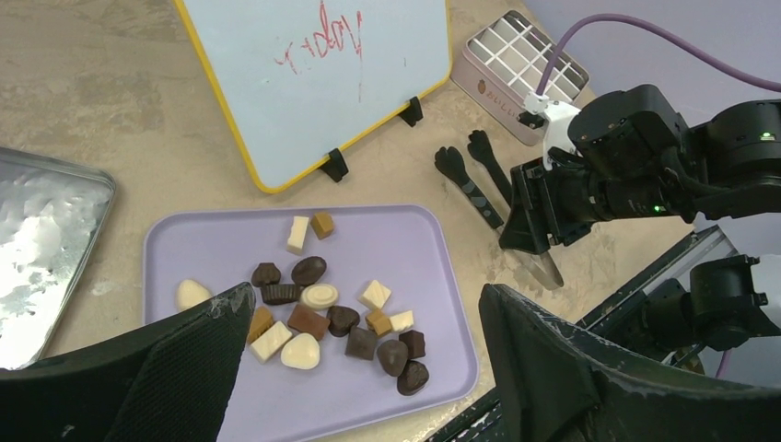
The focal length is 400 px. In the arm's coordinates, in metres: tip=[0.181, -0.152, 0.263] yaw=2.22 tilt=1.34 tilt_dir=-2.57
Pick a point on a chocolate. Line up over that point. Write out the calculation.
Chocolate: at (308, 272)
Spot straight below the gripper: (294, 377)
Error right in the picture ≈ -0.001 m
Error up in the picture ≈ 0.093 m
Picture right, in the arm's axes = (cos(yaw), sin(yaw)) = (cos(2.22), sin(2.22)) = (-0.605, 0.797)
Picture up, in the arm's axes = (-sin(yaw), cos(yaw)) = (-0.797, -0.605)
Move = error right · picture right + error up · picture up = -0.001 · (-0.605, 0.797) + 0.093 · (-0.797, -0.605) = (-0.074, -0.057) m
Target = tip + move = (0.181, -0.152) + (-0.074, -0.057) = (0.107, -0.209) m
Length of the move = √((-0.074)² + (-0.057)²) = 0.093 m
Lined up before the move (within 0.02 m)? 0.093 ≥ 0.02, so no
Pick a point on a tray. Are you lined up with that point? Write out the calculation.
Tray: at (204, 246)
Spot straight below the gripper: (294, 377)
Error right in the picture ≈ -0.098 m
Error up in the picture ≈ 0.114 m
Picture right, in the arm's axes = (cos(yaw), sin(yaw)) = (cos(2.22), sin(2.22)) = (-0.605, 0.797)
Picture up, in the arm's axes = (-sin(yaw), cos(yaw)) = (-0.797, -0.605)
Move = error right · picture right + error up · picture up = -0.098 · (-0.605, 0.797) + 0.114 · (-0.797, -0.605) = (-0.032, -0.147) m
Target = tip + move = (0.181, -0.152) + (-0.032, -0.147) = (0.149, -0.299) m
Length of the move = √((-0.032)² + (-0.147)²) = 0.150 m
Lined up (within 0.02 m)? 0.150 ≥ 0.02, so no
